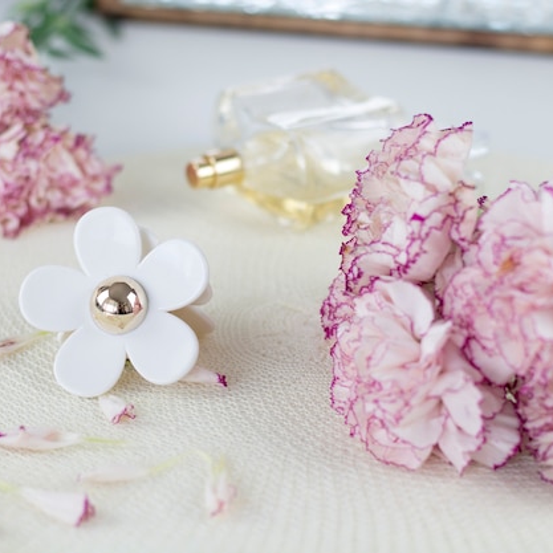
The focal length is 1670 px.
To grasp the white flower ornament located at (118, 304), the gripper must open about 0.06 meters.
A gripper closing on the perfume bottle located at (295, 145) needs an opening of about 0.06 meters.
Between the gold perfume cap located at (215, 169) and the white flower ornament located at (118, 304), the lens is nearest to the white flower ornament.
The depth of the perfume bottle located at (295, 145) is 0.70 meters.
